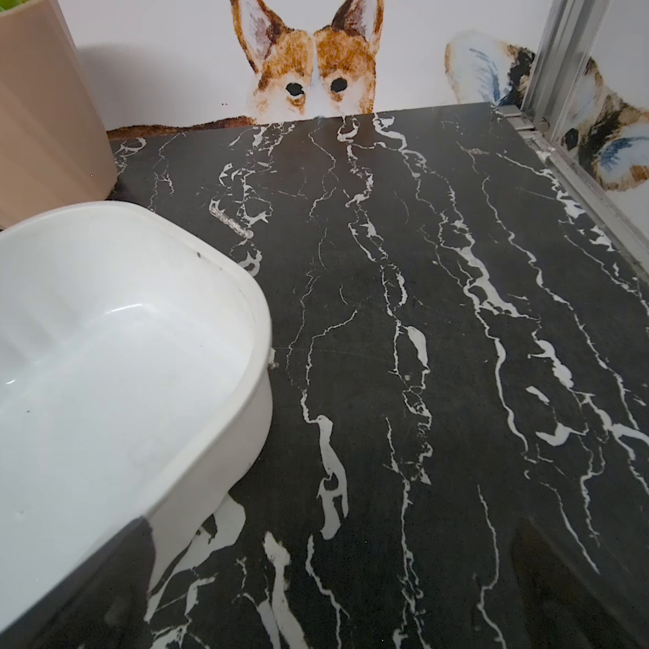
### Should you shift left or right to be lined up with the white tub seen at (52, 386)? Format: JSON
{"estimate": "left"}

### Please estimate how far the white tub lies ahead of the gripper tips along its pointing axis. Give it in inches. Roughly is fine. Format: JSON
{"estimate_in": 4}

